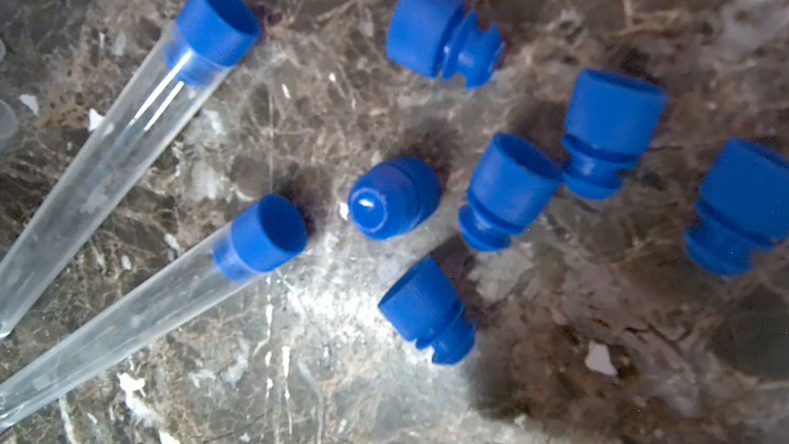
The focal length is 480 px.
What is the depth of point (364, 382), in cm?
12.6
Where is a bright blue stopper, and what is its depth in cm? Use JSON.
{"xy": [615, 109], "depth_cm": 8.1}
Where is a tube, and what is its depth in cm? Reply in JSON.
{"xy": [211, 35], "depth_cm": 10.5}
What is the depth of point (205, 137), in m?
0.129
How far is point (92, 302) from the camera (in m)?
0.155
